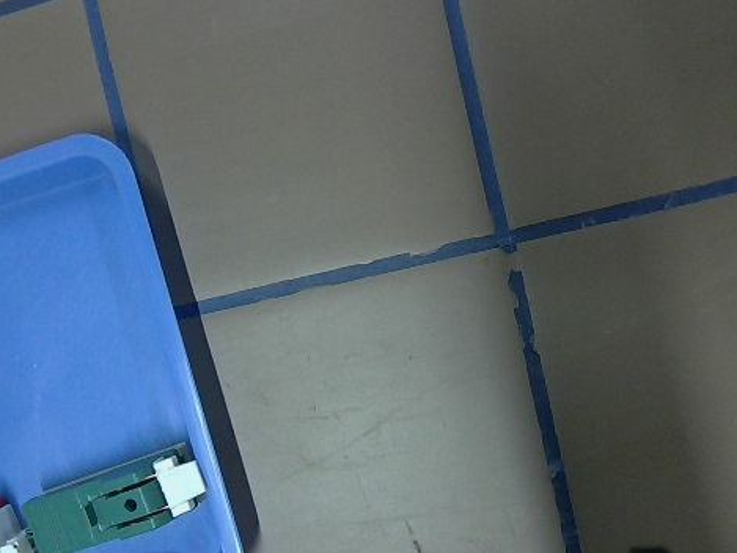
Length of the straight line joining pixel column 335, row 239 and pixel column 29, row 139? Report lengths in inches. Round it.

9 in.

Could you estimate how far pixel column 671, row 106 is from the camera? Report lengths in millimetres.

468 mm.

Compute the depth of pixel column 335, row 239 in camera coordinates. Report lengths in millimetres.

501 mm.

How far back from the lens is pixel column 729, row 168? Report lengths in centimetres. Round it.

47 cm.

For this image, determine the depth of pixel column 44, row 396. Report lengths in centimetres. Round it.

53 cm.

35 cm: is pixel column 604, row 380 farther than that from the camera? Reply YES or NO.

YES.

